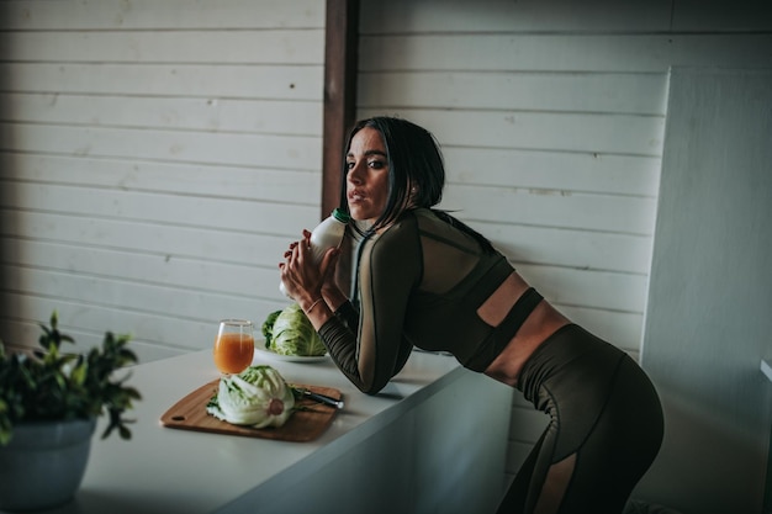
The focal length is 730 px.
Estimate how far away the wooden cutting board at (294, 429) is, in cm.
142.7
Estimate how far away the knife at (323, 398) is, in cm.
160.0
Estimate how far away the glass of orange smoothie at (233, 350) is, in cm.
172.9
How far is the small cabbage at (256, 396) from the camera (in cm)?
139.9
